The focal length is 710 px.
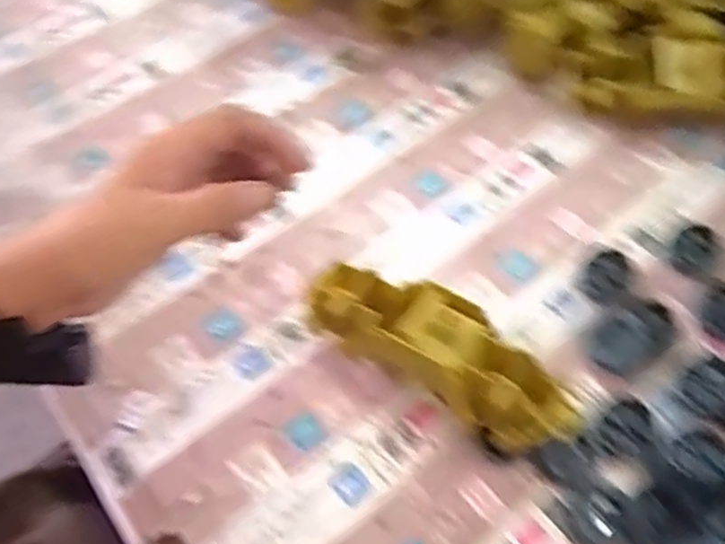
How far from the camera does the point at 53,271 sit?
1.069 ft

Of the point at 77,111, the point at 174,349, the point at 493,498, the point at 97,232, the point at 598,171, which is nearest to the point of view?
the point at 97,232

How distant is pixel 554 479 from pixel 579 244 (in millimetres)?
165

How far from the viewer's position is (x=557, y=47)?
1.861ft

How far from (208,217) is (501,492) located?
0.24 metres

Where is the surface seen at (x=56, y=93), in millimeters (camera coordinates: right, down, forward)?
(-260, -151, 606)

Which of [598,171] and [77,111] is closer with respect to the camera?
[598,171]

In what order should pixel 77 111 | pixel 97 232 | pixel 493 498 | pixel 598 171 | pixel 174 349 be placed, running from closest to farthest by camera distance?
pixel 97 232 → pixel 493 498 → pixel 174 349 → pixel 598 171 → pixel 77 111

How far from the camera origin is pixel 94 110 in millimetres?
596

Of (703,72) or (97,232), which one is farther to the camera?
(703,72)

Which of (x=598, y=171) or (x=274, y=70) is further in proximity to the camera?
(x=274, y=70)

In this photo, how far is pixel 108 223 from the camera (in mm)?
326

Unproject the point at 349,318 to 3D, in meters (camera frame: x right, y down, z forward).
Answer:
(-0.008, 0.028, 0.426)

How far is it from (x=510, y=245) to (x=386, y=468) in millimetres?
181

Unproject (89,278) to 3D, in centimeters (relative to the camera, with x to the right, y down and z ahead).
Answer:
(-12.8, 0.3, 33.5)

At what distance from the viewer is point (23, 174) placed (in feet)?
1.89

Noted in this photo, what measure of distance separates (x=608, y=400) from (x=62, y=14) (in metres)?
0.58

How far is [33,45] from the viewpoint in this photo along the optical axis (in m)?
0.64

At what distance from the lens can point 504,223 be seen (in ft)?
1.70

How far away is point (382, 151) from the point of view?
22.26 inches

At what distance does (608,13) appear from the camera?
1.780 ft

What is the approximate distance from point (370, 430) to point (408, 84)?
300mm

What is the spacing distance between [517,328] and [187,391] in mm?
223
